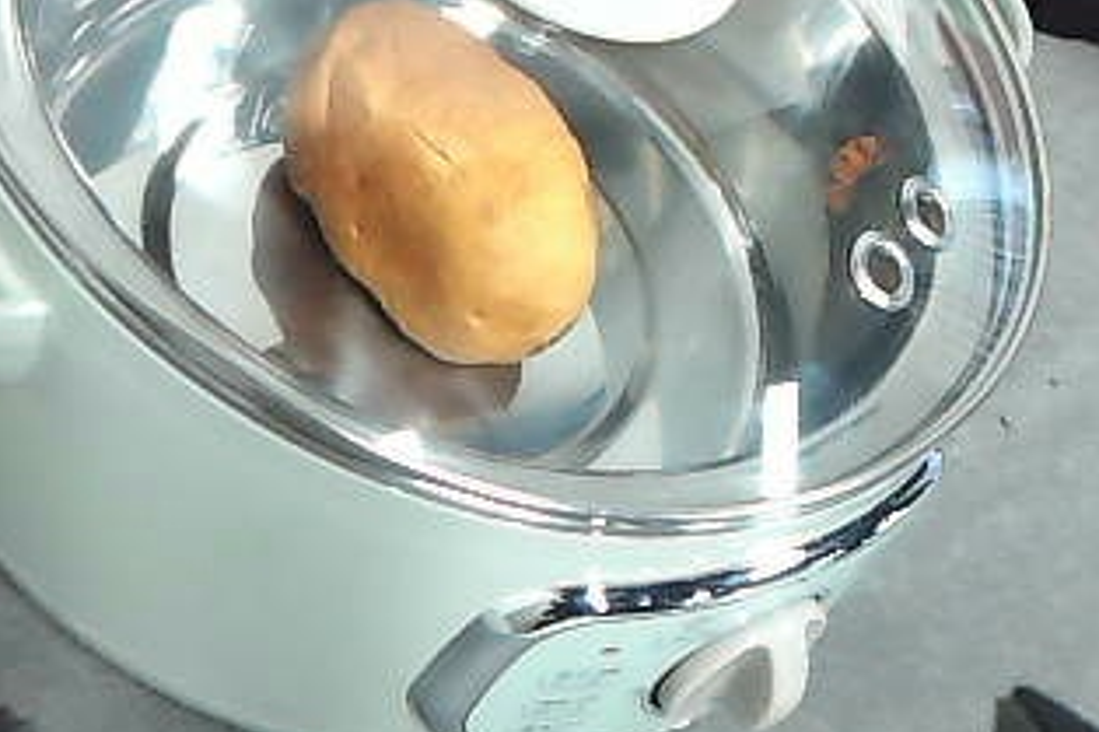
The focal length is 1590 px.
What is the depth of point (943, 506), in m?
0.491
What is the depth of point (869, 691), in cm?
44.4
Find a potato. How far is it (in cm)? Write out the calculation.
Pixel: (435, 166)
Edges: (320, 47), (573, 319)
Size in the image = √((573 - 320)² + (319 - 47)²) = 371 px
Physical size ≈ 8.6 cm
Depth = focal length · physical size / size in the image = 1590 · 8.6 / 371 = 36.9 cm
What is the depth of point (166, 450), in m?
0.279
